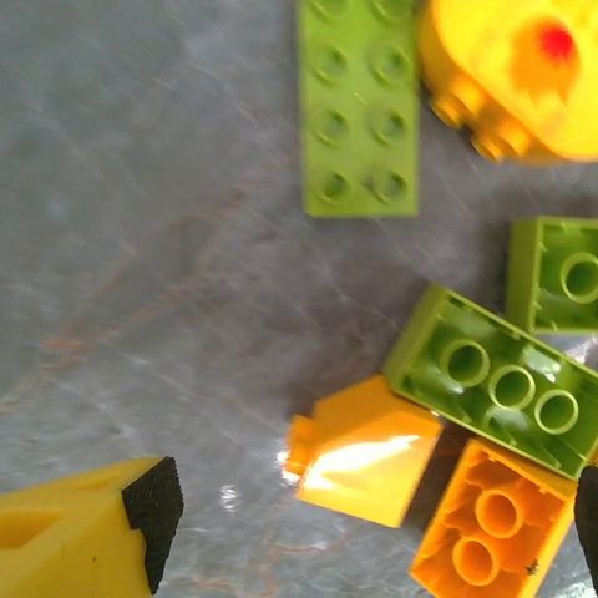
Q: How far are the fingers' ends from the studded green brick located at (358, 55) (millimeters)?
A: 108 mm
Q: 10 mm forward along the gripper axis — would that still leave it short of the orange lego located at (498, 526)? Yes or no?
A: yes
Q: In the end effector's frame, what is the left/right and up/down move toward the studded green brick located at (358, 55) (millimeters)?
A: 6 mm to the left; 74 mm up
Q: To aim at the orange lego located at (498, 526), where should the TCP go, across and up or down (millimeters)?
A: 35 mm to the right; 48 mm down
